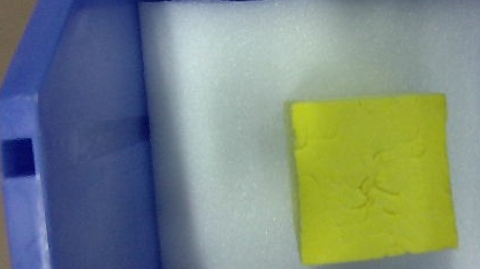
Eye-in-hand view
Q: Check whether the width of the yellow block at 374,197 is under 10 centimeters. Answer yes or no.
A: yes
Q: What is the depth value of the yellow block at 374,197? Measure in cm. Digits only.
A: 20.3
